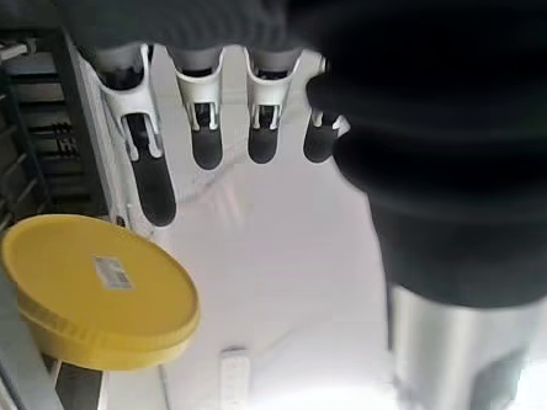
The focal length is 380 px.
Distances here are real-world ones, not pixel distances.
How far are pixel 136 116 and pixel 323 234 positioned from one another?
0.698m

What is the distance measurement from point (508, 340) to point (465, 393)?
0.012 m

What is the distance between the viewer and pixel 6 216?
36.4cm

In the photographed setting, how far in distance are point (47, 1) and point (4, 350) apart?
0.349 m

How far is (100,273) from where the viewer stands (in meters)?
0.340

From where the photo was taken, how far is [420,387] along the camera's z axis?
0.071 m

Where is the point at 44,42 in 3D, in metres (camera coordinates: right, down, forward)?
(-0.230, -0.162, 0.396)

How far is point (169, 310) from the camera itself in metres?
0.345

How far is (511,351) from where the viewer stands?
0.065m

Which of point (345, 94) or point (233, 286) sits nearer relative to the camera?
point (345, 94)

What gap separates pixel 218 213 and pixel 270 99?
591 millimetres

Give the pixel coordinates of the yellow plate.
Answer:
[100, 293]

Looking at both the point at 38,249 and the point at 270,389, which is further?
the point at 270,389

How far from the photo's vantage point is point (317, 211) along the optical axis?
2.522 feet

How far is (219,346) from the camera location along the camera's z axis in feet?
2.904

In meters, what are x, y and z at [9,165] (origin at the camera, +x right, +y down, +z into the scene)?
(-0.282, -0.042, 0.406)

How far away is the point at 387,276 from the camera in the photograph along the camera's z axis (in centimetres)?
7.0
